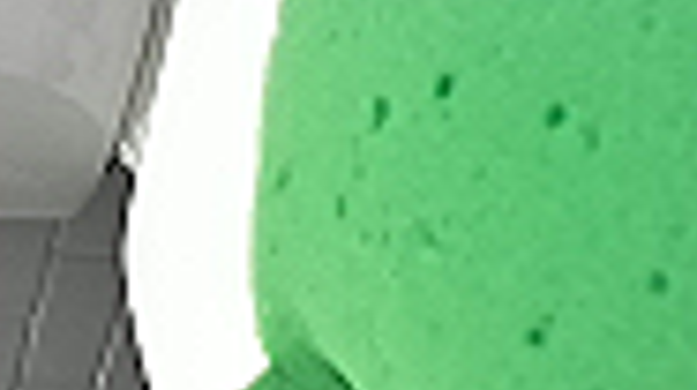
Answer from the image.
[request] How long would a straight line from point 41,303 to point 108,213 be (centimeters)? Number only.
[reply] 11.7
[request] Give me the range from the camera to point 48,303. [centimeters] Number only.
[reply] 71.8
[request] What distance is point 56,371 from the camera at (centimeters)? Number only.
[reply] 75.4
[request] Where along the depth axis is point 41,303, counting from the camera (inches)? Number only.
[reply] 28.1
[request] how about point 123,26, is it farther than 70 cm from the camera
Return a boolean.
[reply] False
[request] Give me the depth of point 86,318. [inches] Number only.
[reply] 29.3
